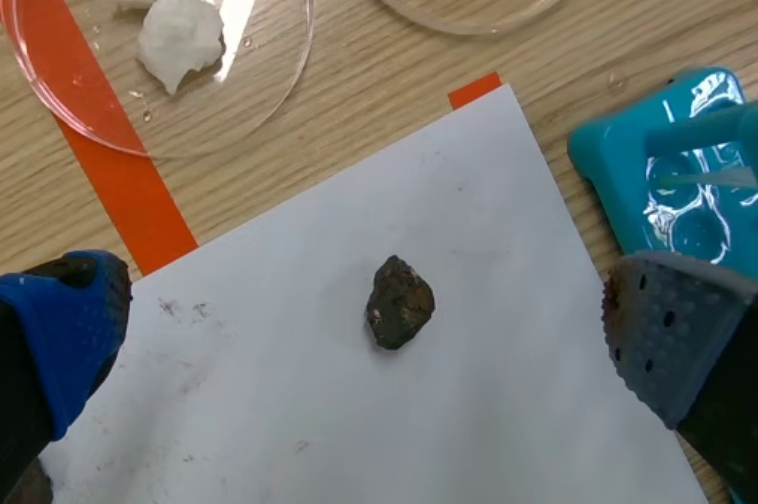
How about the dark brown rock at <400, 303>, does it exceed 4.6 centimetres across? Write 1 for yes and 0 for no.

0

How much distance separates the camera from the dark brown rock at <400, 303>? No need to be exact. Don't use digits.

eighteen centimetres

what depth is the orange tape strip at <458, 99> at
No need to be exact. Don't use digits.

twenty centimetres

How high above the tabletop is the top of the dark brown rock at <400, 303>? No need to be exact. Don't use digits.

two centimetres

